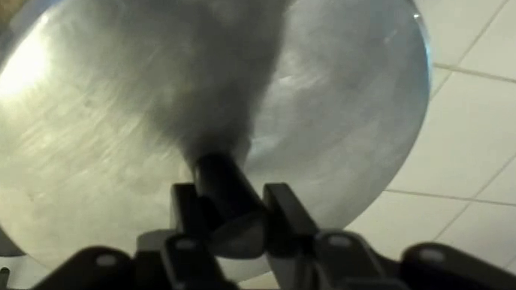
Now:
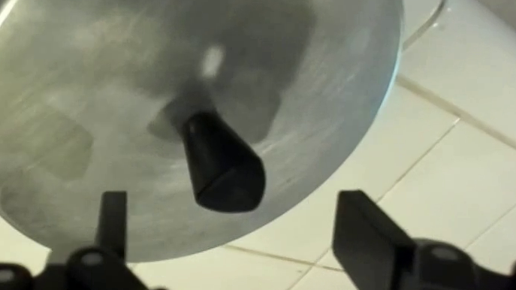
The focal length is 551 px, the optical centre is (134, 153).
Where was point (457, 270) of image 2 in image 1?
on the gripper
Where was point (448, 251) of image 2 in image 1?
on the gripper
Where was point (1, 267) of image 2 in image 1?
on the gripper
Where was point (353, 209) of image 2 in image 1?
on the gripper
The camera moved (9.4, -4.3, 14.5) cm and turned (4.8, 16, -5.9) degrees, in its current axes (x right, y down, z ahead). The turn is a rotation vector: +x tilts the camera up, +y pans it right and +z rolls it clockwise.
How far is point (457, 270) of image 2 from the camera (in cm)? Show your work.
In image 1: it moves with the camera, so can't triangulate
Depth by eye ≈ 11.4 cm
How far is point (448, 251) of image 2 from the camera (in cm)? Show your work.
In image 1: it moves with the camera, so can't triangulate
Depth by eye ≈ 12.3 cm
